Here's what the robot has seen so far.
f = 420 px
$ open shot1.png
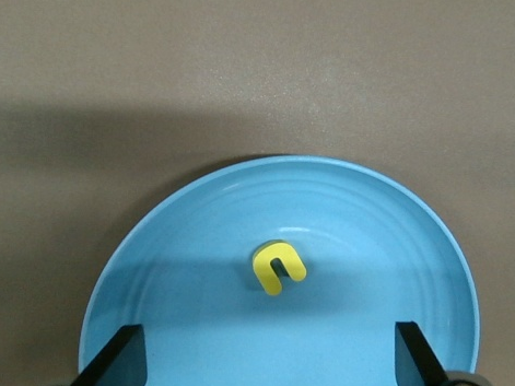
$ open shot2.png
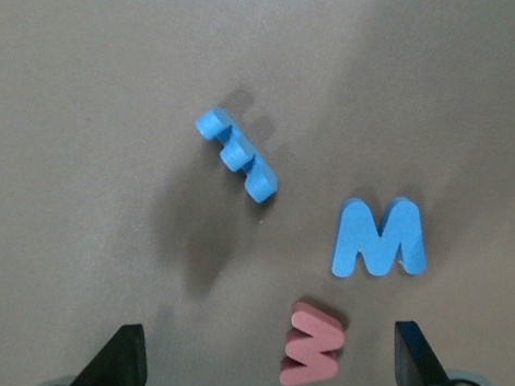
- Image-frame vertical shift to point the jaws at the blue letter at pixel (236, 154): Up
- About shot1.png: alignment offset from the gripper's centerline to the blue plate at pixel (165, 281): 5.4 centimeters to the left and 0.2 centimeters up
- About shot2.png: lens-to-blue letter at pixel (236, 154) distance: 14.4 centimeters
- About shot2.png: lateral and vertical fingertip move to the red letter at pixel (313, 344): 1.7 centimeters to the right and 1.3 centimeters down
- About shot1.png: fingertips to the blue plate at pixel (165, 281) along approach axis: 4.5 centimeters
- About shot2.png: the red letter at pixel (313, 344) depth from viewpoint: 17.7 centimeters
